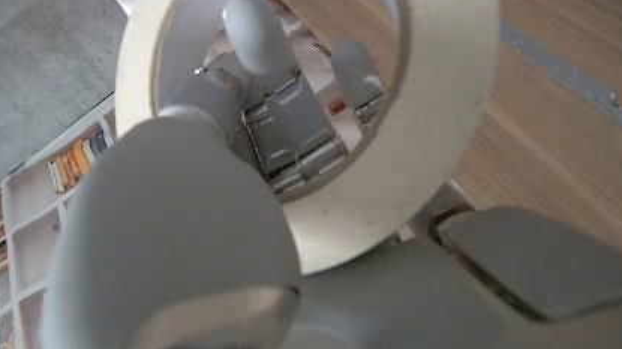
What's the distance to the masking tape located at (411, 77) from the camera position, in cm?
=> ~8.1 centimeters
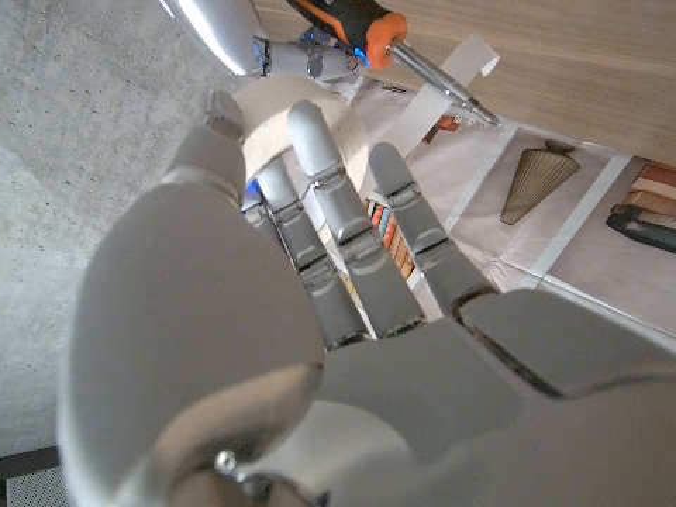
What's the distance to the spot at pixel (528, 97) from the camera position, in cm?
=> ~52.1 centimeters
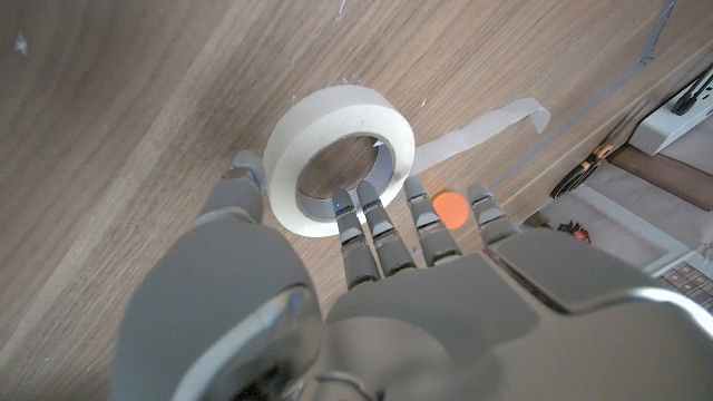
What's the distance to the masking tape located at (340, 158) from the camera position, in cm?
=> ~19.9 centimeters
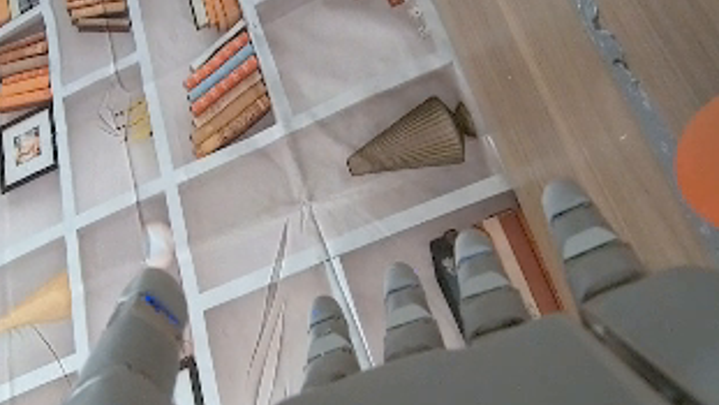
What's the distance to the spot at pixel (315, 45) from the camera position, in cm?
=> ~62.7 centimeters
